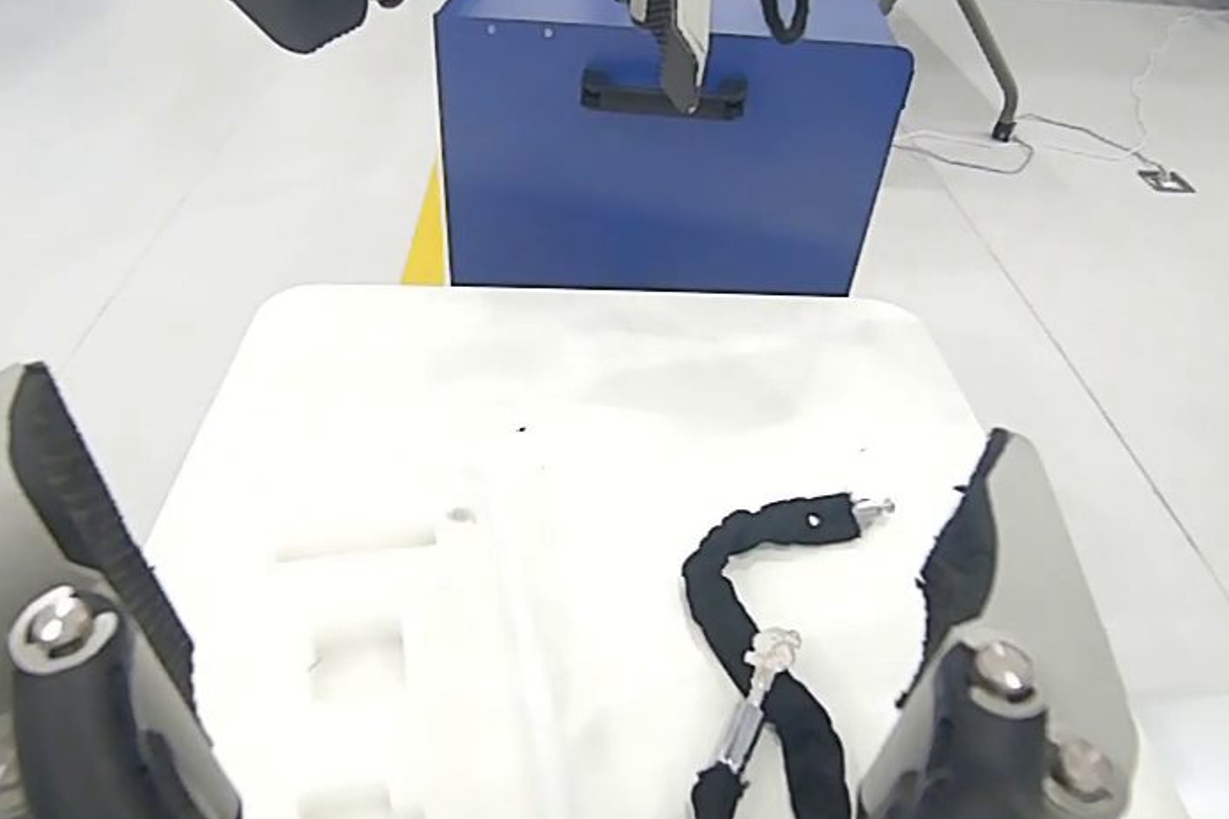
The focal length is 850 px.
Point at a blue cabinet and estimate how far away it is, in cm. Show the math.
Pixel: (665, 204)
Opposite edges: (437, 88), (906, 100)
Size in the image = sqrt((906 - 437)**2 + (100 - 88)**2) = 469 px
True size ~ 40.9 cm
Distance = focal length * true size / size in the image = 850 * 40.9 / 469 = 74.1 cm
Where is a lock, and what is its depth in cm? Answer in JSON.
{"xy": [778, 687], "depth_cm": 45.9}
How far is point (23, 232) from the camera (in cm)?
198.6
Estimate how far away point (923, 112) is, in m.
2.654
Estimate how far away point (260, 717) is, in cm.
42.8
